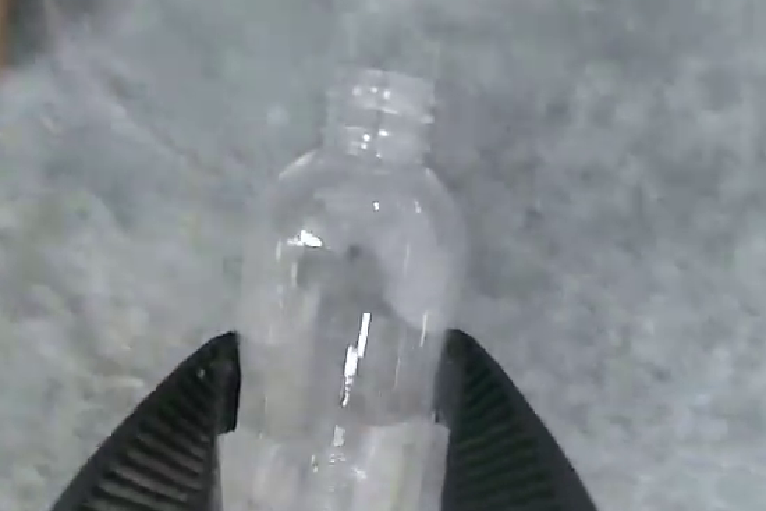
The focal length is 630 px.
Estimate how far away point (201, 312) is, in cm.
13.3
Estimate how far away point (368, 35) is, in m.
0.12
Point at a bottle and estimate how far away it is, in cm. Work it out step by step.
Location: (354, 263)
Endpoints: (239, 324), (443, 342)
Size in pixels = sqrt((443 - 239)^2 + (342 - 324)^2) = 205 px
True size ≈ 4.2 cm
Distance from the camera = focal length * true size / size in pixels = 630 * 4.2 / 205 = 12.9 cm
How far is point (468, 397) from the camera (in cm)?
11.1
